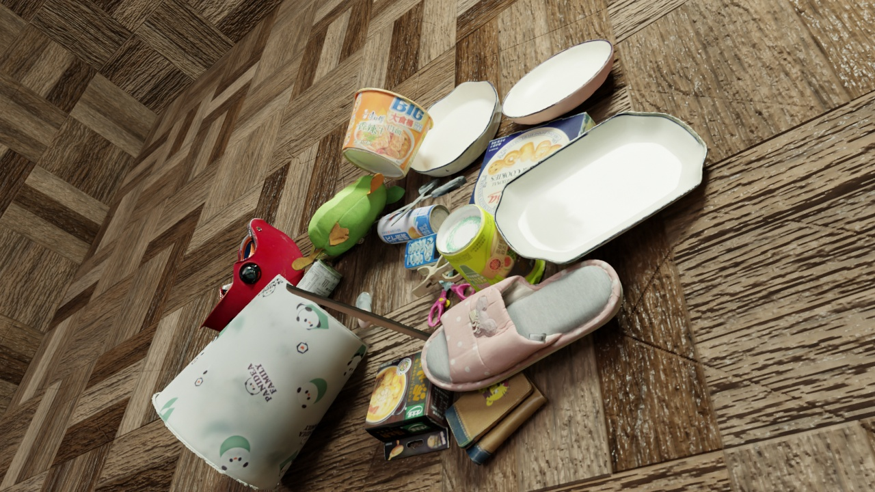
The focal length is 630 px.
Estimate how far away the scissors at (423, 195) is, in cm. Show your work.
Edges: (383, 218), (463, 176)
Physical size across the line of sight ≈ 15.2 cm
Apparent size = √((463 − 383)² + (218 − 176)²) = 90 px
Distance from the camera = focal length × physical size ÷ apparent size = 630 × 15.2 ÷ 90 = 106.4 cm
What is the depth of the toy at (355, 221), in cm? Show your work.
Edges: (296, 269), (394, 185)
Physical size across the line of sight ≈ 22.7 cm
Apparent size = √((394 − 296)² + (269 − 185)²) = 129 px
Distance from the camera = focal length × physical size ÷ apparent size = 630 × 22.7 ÷ 129 = 110.9 cm
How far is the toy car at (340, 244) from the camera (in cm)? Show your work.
Edges: (308, 230), (371, 226)
Physical size across the line of sight ≈ 12.3 cm
Apparent size = √((371 − 308)² + (230 − 226)²) = 63 px
Distance from the camera = focal length × physical size ÷ apparent size = 630 × 12.3 ÷ 63 = 123.0 cm
